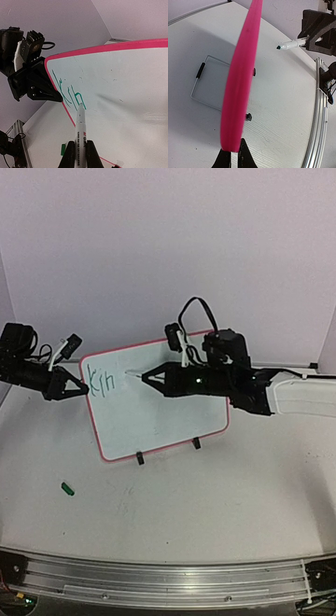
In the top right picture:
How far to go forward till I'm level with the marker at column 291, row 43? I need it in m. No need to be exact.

0.06

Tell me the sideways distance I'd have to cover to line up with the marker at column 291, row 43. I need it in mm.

62 right

